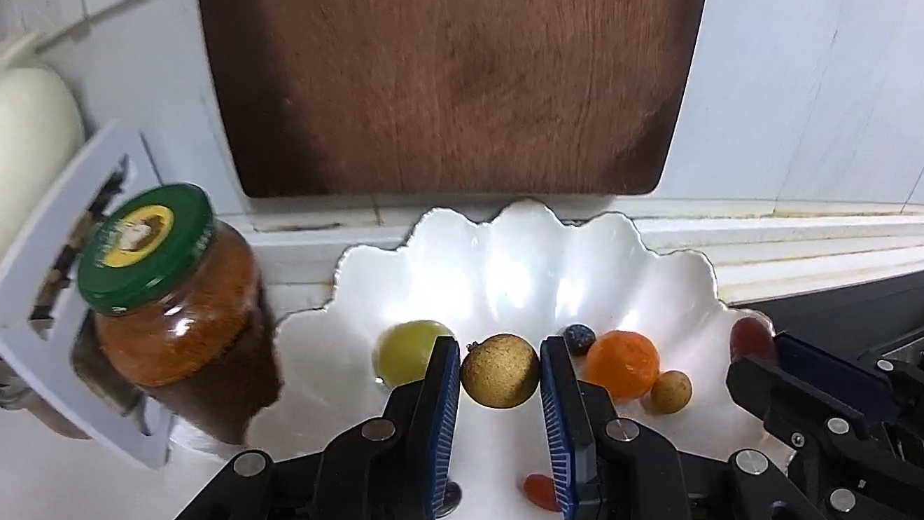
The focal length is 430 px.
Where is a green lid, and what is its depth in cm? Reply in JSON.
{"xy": [136, 258], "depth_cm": 13.6}
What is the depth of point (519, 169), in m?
0.245
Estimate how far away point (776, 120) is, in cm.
27.0
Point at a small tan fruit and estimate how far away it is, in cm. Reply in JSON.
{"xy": [498, 368], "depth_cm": 11.4}
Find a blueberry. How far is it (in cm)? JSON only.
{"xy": [579, 337], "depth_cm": 26.7}
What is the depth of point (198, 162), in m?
0.251
